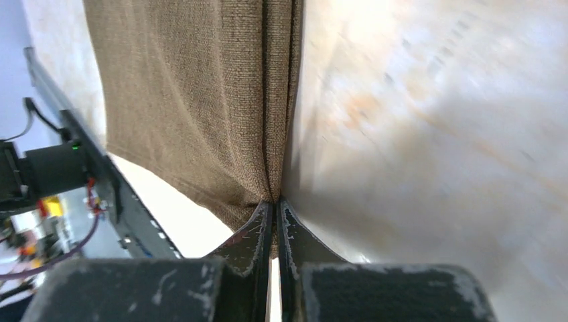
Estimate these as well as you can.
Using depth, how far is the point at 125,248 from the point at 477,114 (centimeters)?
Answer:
42.9 centimeters
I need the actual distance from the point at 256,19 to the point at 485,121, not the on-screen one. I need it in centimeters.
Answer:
9.1 centimeters
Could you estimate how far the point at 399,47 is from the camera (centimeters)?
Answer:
9.3 centimeters
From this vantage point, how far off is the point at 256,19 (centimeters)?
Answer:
11.9 centimeters
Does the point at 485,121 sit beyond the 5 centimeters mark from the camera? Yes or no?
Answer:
yes
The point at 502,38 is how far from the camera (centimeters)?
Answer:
7.5 centimeters
